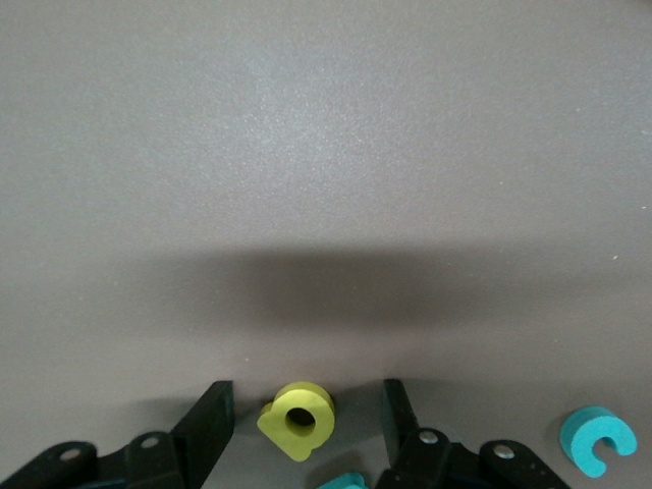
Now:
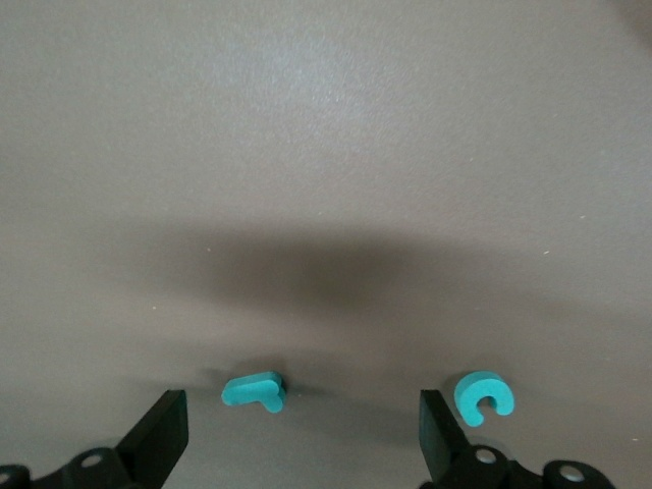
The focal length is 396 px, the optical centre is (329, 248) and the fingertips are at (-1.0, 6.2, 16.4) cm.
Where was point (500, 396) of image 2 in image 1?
[618, 435]
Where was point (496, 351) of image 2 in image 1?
[596, 382]
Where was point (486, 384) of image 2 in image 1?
[598, 423]
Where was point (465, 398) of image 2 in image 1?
[576, 444]
